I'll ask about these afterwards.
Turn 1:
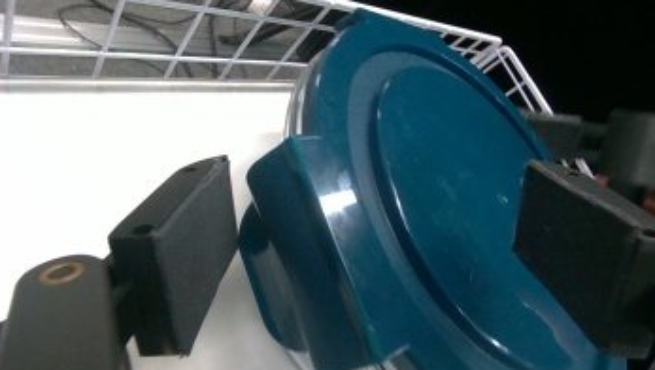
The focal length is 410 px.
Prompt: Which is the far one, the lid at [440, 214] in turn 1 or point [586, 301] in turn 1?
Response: lid at [440, 214] in turn 1

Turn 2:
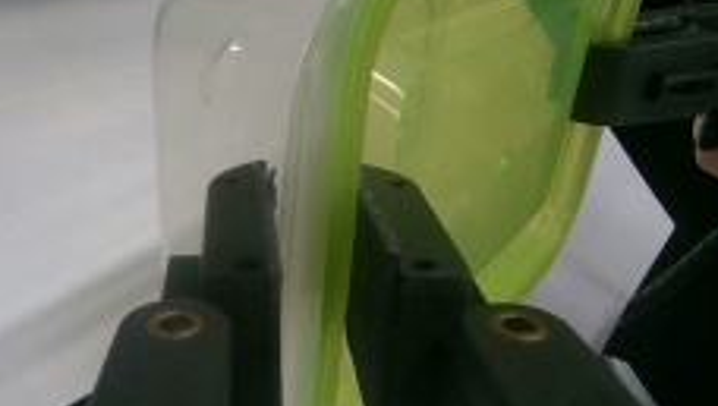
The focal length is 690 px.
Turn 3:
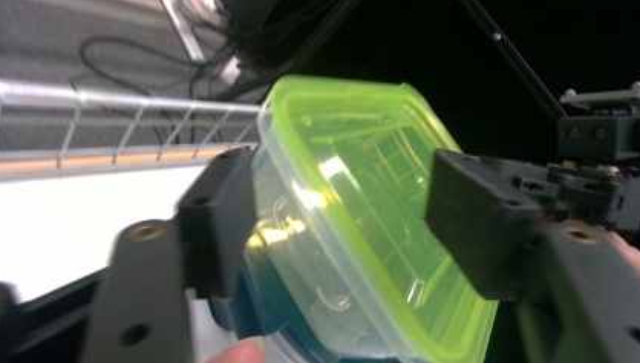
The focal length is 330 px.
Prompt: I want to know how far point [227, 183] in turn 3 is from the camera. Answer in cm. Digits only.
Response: 8.6

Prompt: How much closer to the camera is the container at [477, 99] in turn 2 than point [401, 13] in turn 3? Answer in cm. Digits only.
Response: 111.0

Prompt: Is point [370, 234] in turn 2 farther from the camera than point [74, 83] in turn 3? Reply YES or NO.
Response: NO

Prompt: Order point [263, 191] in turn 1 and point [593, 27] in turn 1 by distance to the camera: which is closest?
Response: point [263, 191] in turn 1

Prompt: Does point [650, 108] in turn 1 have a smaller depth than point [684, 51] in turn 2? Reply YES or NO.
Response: NO

